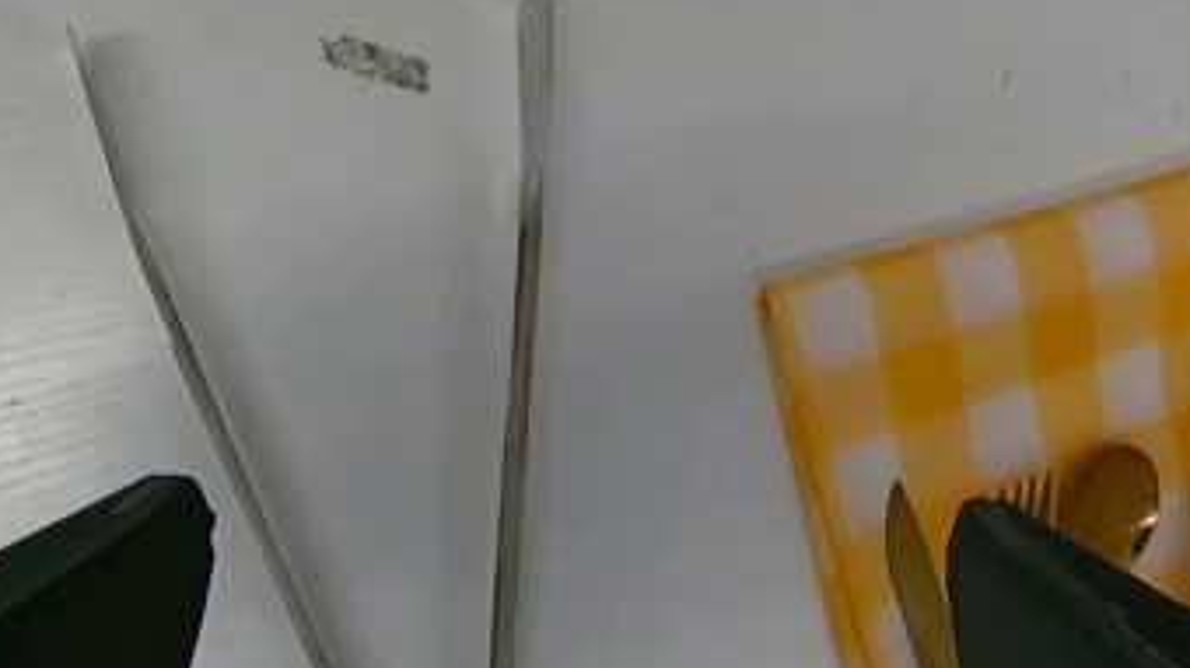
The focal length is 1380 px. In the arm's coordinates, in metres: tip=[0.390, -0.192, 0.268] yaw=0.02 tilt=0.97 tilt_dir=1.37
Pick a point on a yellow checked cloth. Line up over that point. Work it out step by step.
Yellow checked cloth: pixel (1160, 313)
Spot straight below the gripper: (338, 461)
Offset right in the picture: about 0.264 m
Offset up in the picture: about 0.049 m
Picture right, in the arm's axes = (cos(yaw), sin(yaw)) = (cos(0.02), sin(0.02)) = (1.000, 0.020)
Picture up, in the arm's axes = (-sin(yaw), cos(yaw)) = (-0.020, 1.000)
Move = offset right * picture right + offset up * picture up = 0.264 * (1.000, 0.020) + 0.049 * (-0.020, 1.000) = (0.263, 0.054) m
Goal = tip + move = (0.390, -0.192) + (0.263, 0.054) = (0.653, -0.138) m
Distance to move = sqrt(0.263^2 + 0.054^2) = 0.268 m
Lined up before the move (within 0.02 m)? 0.268 >= 0.02, so no
